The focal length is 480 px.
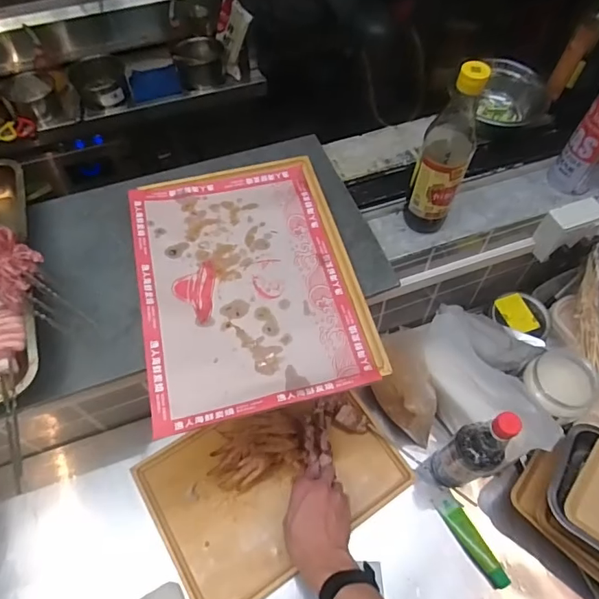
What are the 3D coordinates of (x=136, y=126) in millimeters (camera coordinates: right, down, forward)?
(-541, -573, 1605)

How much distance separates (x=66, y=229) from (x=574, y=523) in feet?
2.688

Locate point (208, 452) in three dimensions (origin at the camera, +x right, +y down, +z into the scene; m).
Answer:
(-0.139, 0.233, 0.736)

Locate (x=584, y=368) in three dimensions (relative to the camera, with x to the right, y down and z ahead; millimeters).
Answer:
(453, 110, 768)

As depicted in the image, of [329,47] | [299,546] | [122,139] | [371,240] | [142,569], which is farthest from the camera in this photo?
[329,47]

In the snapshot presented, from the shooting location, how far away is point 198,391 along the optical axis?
0.537 meters

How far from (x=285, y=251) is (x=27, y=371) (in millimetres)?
335

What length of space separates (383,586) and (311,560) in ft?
0.574

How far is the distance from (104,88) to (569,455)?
4.844 ft

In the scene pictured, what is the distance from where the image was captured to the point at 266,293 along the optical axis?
616mm

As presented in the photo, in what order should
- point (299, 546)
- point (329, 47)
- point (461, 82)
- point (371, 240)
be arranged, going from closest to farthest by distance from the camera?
point (461, 82), point (299, 546), point (371, 240), point (329, 47)

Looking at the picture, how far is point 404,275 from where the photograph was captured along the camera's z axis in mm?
719

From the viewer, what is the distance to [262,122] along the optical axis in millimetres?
2203

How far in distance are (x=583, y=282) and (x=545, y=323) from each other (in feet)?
0.360

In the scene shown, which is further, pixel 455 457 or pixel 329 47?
pixel 329 47

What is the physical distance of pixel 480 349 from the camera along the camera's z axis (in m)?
0.723

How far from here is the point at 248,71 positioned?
157.4 cm

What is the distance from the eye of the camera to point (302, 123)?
2200 millimetres

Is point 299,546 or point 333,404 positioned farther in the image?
point 333,404

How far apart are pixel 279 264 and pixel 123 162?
4.024ft

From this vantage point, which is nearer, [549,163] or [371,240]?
[371,240]

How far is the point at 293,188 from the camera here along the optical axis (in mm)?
706

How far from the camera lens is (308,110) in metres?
2.180
